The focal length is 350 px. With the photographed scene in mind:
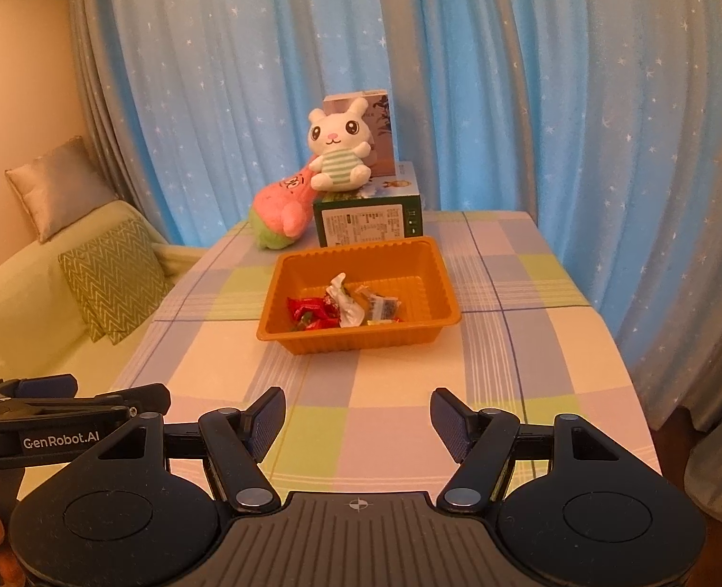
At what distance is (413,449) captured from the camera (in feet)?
1.21

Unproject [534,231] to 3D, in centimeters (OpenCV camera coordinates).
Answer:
(39.6, -14.4, 73.7)

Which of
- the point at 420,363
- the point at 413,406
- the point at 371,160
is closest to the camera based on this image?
the point at 413,406

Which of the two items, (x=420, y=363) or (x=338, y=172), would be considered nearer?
(x=420, y=363)

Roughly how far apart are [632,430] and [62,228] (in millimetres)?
1778

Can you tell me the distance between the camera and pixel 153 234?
1405 millimetres

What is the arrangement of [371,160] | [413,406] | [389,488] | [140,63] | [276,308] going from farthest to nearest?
[140,63] → [371,160] → [276,308] → [413,406] → [389,488]

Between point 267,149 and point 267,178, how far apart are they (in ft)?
0.35

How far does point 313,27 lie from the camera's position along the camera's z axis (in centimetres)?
76.6

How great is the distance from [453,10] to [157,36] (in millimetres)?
1044

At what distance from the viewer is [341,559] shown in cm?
4.1

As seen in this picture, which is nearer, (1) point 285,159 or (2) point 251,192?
(1) point 285,159

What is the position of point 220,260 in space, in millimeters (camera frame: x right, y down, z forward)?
(-329, -79, 793)

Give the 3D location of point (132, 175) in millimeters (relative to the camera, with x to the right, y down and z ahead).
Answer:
(-1027, -547, 1302)

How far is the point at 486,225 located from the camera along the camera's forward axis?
0.78 m

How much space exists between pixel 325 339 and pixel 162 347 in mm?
321

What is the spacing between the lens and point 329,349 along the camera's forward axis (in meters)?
0.51

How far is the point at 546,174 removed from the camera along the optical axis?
0.79m

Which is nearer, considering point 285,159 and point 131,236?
point 285,159

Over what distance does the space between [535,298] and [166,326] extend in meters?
0.67

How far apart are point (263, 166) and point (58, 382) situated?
1.01m

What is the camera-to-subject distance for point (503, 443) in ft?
0.24

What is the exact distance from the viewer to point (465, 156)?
0.89 metres
